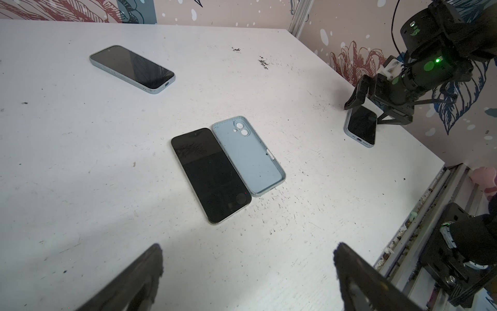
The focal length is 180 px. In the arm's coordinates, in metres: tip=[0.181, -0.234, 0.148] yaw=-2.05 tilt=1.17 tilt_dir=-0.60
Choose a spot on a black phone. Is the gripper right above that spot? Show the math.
Black phone: pixel (221, 191)
Spot straight below the gripper: (214, 280)
Error right in the picture ≈ -0.001 m
Error up in the picture ≈ 0.101 m
Picture right, in the arm's axes = (cos(yaw), sin(yaw)) = (cos(-2.05), sin(-2.05)) = (-0.461, -0.887)
Picture up, in the arm's axes = (-sin(yaw), cos(yaw)) = (0.887, -0.461)
Move = error right · picture right + error up · picture up = -0.001 · (-0.461, -0.887) + 0.101 · (0.887, -0.461) = (0.090, -0.046) m
Goal = tip + move = (0.181, -0.234) + (0.090, -0.046) = (0.271, -0.280) m
Distance to move = √(0.090² + (-0.046)²) = 0.101 m
Lined up (within 0.02 m)? 0.101 ≥ 0.02, so no
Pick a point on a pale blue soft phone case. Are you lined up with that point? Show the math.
Pale blue soft phone case: pixel (259, 170)
Spot straight below the gripper: (214, 280)
Error right in the picture ≈ 0.061 m
Error up in the picture ≈ 0.147 m
Picture right, in the arm's axes = (cos(yaw), sin(yaw)) = (cos(-2.05), sin(-2.05)) = (-0.461, -0.887)
Picture up, in the arm's axes = (-sin(yaw), cos(yaw)) = (0.887, -0.461)
Move = error right · picture right + error up · picture up = 0.061 · (-0.461, -0.887) + 0.147 · (0.887, -0.461) = (0.102, -0.122) m
Goal = tip + move = (0.181, -0.234) + (0.102, -0.122) = (0.283, -0.356) m
Distance to move = √(0.102² + (-0.122)²) = 0.159 m
Lined up (within 0.02 m)? 0.159 ≥ 0.02, so no
